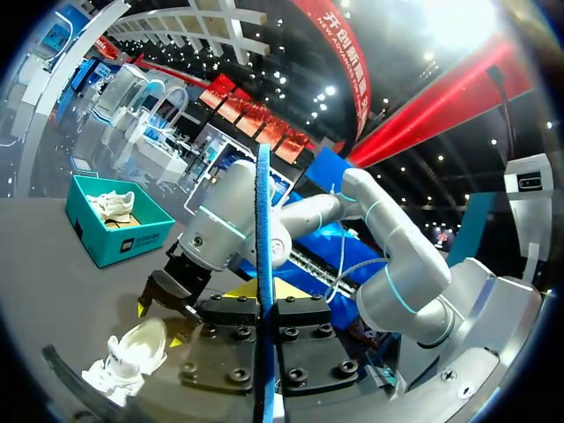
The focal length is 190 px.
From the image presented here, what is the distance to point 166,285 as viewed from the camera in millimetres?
229

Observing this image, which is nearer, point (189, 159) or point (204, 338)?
point (204, 338)

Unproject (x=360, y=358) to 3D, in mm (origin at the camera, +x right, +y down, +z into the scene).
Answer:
(1277, 2207, 1921)

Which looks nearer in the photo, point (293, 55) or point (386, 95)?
point (386, 95)

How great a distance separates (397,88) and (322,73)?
5.756 ft

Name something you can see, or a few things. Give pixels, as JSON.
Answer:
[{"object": "insole", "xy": [262, 229]}]

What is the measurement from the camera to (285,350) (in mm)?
60

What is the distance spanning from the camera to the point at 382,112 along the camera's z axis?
3.50 meters

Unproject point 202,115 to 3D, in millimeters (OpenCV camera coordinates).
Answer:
(-2465, -3195, 5349)

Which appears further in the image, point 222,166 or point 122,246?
point 222,166

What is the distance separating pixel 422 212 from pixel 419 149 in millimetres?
2687

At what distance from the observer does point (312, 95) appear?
4.33m

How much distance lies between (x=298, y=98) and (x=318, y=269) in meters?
4.83

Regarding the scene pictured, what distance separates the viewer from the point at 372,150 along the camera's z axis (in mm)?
3911

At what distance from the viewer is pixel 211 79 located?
5.24 meters

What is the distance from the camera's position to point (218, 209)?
0.28 meters

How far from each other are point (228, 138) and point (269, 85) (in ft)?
7.23

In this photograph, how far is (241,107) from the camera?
5.58 m
